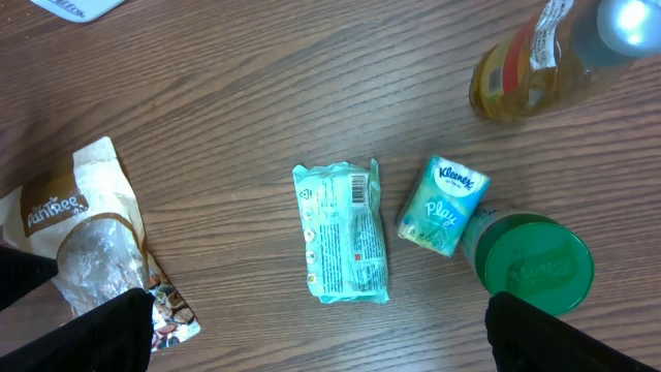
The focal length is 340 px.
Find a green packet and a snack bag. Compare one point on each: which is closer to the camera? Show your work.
Green packet: at (338, 187), depth: about 29.2 cm
Snack bag: at (69, 213), depth: about 36.6 cm
Depths: 29.2 < 36.6
Answer: green packet
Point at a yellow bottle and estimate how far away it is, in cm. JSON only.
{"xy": [570, 52], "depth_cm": 14.8}
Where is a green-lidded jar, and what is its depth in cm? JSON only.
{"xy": [529, 257], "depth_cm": 21.3}
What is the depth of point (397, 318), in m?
0.32
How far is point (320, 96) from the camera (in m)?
0.30
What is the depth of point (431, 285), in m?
0.31
